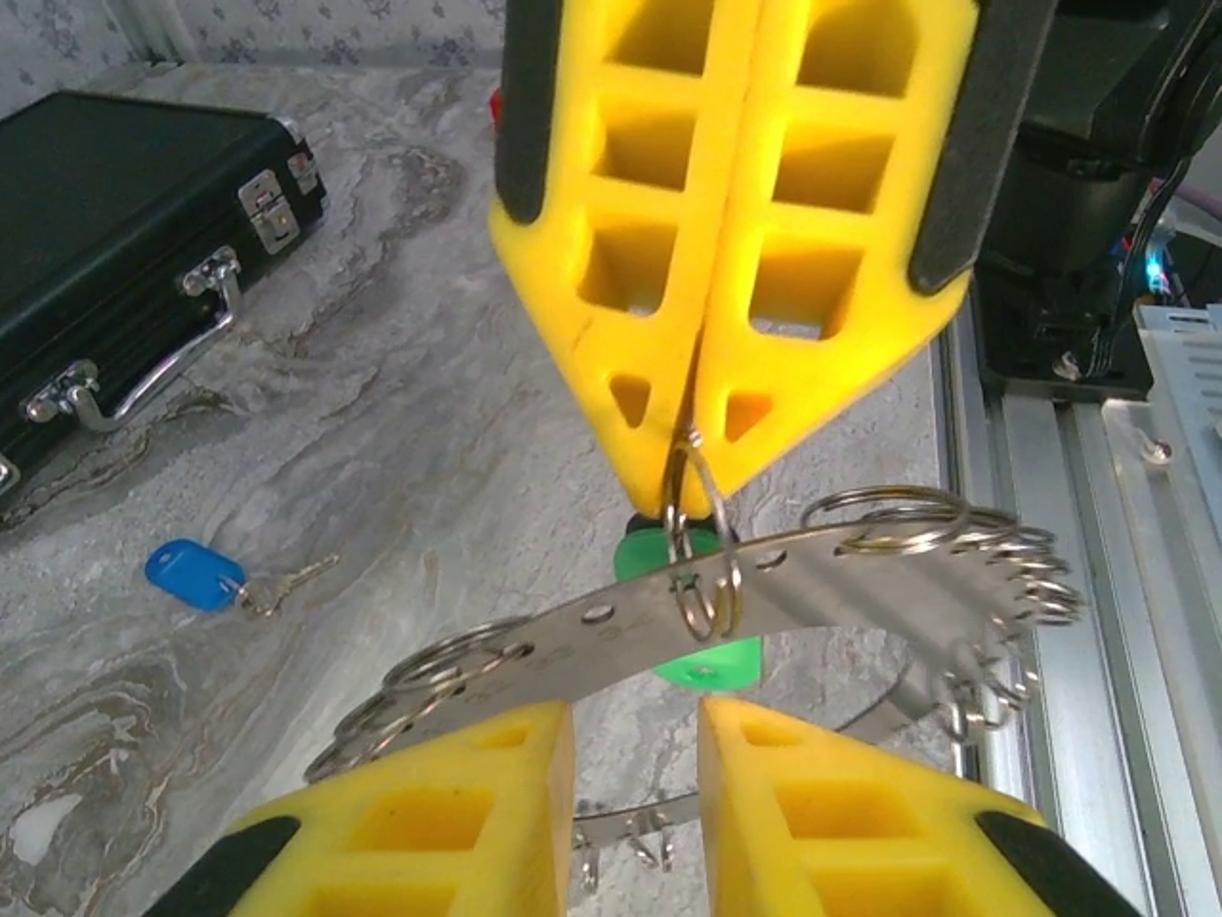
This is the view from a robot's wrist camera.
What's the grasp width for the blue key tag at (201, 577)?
2.1 cm.

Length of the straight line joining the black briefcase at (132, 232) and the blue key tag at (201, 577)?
18.1 cm.

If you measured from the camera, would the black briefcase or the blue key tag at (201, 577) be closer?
The blue key tag.

